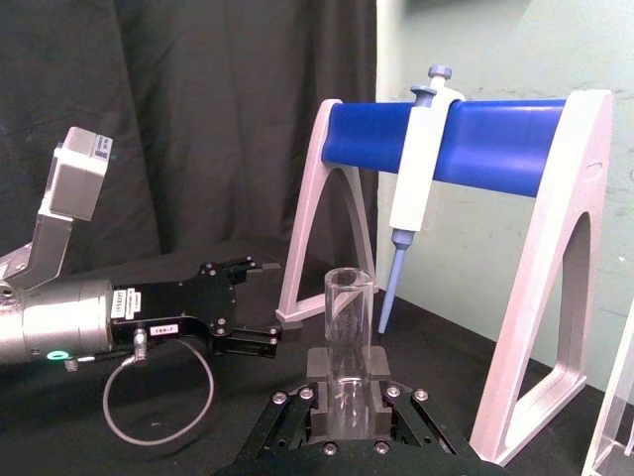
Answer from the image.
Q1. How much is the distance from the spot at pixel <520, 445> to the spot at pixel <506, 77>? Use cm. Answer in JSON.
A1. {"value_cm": 58.0}

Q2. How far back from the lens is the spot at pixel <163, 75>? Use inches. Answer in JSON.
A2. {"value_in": 26.1}

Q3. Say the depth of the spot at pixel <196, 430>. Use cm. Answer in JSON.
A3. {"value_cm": 34.4}

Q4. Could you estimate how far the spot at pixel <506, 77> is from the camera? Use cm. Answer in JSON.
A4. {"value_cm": 65.8}

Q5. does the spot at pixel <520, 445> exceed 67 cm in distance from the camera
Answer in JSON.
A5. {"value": false}

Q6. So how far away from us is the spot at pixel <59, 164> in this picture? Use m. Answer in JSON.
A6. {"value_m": 0.212}

